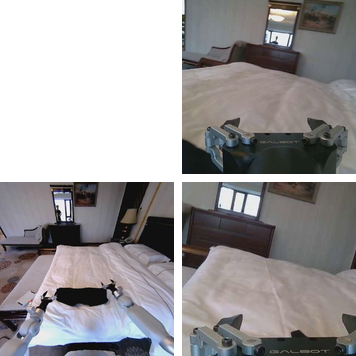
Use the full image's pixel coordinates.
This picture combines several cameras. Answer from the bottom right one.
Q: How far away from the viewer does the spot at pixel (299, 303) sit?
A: 73.1 cm
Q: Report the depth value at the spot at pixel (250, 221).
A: 307.5 cm
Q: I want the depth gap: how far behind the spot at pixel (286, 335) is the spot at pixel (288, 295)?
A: 28.7 cm
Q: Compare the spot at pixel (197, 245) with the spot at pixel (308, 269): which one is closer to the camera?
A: the spot at pixel (308, 269)
